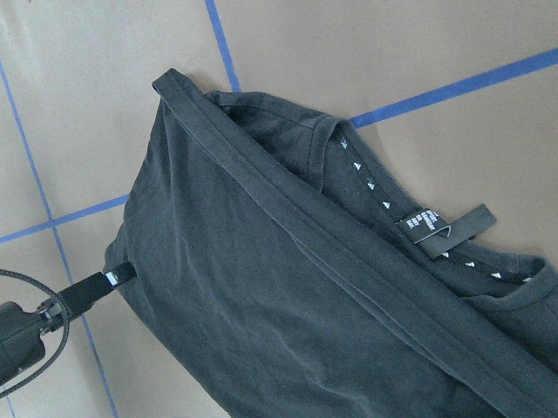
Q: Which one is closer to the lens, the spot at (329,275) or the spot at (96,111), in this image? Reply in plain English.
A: The spot at (329,275) sits closer.
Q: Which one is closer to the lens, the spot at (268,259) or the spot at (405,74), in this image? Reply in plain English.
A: The spot at (405,74) sits closer.
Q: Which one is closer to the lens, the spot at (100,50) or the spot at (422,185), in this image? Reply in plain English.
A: The spot at (422,185) sits closer.
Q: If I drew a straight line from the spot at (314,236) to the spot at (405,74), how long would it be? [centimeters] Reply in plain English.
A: Approximately 14.8 cm.
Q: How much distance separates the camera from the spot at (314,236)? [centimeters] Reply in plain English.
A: 34.6 cm or so.
